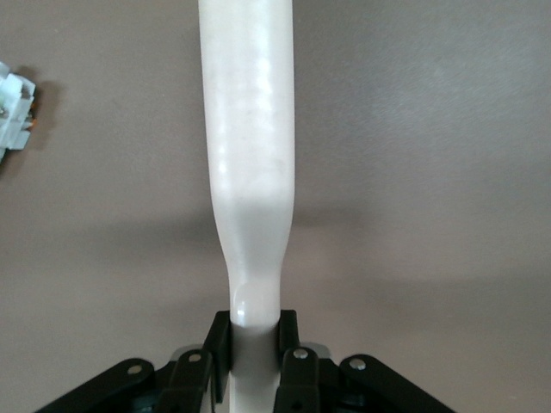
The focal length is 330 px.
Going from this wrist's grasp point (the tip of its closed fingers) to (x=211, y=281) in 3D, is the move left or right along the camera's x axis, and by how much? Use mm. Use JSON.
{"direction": "left", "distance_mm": 35}

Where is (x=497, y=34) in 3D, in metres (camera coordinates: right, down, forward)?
(0.120, -0.095, 0.180)

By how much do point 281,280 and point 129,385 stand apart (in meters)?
0.13

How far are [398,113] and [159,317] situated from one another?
210 mm

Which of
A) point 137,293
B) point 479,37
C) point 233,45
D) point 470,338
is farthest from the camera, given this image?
point 137,293

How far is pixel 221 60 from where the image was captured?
13.3 centimetres

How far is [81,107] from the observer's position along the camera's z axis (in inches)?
8.91

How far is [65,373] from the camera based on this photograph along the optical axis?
0.26 m

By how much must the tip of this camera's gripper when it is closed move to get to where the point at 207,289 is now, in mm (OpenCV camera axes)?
(-37, -3, 66)

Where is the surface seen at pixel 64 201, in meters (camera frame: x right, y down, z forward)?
(-0.154, -0.004, 0.239)

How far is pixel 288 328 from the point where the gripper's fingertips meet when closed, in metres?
0.03

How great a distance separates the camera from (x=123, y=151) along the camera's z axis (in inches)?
8.88

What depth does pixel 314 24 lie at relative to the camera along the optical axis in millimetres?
195

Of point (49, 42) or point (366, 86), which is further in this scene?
point (49, 42)

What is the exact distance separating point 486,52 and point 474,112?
3.3 centimetres

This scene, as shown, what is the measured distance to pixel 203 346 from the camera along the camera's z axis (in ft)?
0.42

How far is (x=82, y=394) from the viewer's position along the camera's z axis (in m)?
0.10

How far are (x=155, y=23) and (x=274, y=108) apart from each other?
12.9cm

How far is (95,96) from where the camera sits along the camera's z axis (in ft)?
0.73

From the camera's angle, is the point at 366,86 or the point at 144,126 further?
the point at 144,126

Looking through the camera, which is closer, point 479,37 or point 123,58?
point 479,37

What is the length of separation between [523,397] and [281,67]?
24.3 centimetres

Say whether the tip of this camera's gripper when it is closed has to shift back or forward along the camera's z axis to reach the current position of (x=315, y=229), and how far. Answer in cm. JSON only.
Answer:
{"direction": "forward", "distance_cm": 4.8}

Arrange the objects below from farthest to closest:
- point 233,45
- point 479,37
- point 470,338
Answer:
1. point 470,338
2. point 479,37
3. point 233,45

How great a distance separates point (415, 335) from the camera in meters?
0.21

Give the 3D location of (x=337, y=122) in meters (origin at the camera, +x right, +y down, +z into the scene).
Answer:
(0.036, -0.051, 0.201)

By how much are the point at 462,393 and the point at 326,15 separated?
250 mm
